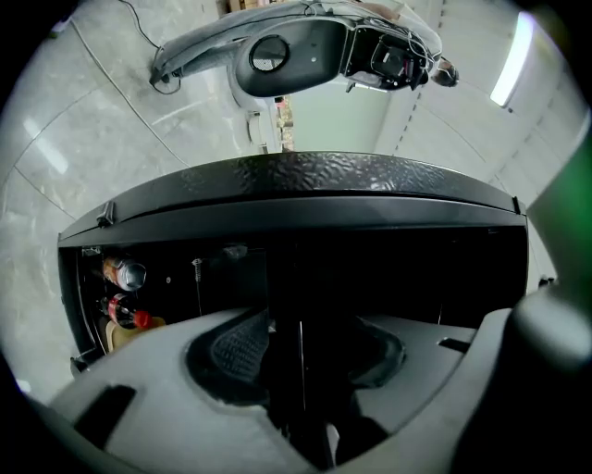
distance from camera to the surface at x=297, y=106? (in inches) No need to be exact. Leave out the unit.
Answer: 80
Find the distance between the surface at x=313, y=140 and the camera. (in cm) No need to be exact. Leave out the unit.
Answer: 271
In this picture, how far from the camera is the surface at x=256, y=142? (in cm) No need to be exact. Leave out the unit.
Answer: 186
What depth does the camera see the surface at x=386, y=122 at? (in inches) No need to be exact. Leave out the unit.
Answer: 82
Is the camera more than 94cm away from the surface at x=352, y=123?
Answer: Yes.
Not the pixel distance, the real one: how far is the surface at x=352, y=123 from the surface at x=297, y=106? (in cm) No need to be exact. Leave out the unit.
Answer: 117
